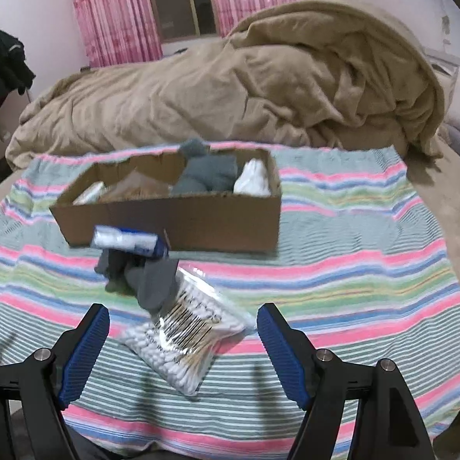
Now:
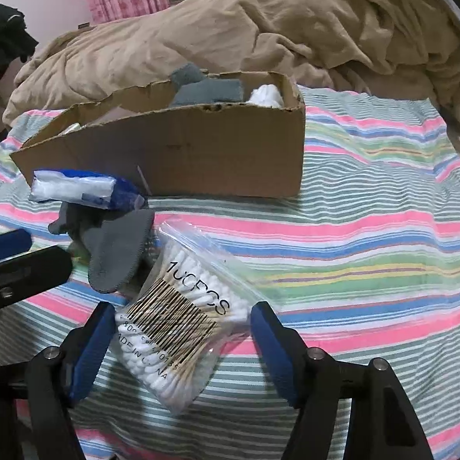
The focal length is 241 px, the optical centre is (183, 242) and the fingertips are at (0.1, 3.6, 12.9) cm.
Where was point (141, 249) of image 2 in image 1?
[171, 282]
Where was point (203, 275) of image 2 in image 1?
[204, 300]
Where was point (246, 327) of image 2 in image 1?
[232, 332]
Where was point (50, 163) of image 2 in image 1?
[89, 219]
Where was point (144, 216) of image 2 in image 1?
[172, 262]
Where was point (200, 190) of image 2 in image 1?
[205, 246]
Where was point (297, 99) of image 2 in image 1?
[277, 186]
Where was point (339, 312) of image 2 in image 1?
[305, 323]
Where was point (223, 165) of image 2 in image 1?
[224, 231]
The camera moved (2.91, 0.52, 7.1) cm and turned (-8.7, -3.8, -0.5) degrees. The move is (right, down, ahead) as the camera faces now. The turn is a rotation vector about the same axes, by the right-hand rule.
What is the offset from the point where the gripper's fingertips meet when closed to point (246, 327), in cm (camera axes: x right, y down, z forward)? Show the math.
Same point in image 1: (232, 332)
Lens distortion: too large to triangulate
Depth by eye ≈ 11.3 cm
Right of the camera ≈ 3.2 cm
Down from the camera ≈ 4.3 cm
Offset = (right, down, depth) - fingertips = (3.2, 4.3, 11.3) - (0.1, 3.6, 12.9) = (3.1, 0.7, -1.6) cm
Would the fingertips close on that exact spot? maybe
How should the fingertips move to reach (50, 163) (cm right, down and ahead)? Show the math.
Same point in image 1: (89, 219)
Lens distortion: too large to triangulate
Depth by eye ≈ 18.1 cm
Right of the camera ≈ -11.7 cm
Down from the camera ≈ -6.9 cm
Offset = (right, down, depth) - fingertips = (-11.7, -6.9, 18.1) - (0.1, 3.6, 12.9) = (-11.8, -10.5, 5.2) cm
Would the fingertips close on that exact spot? no
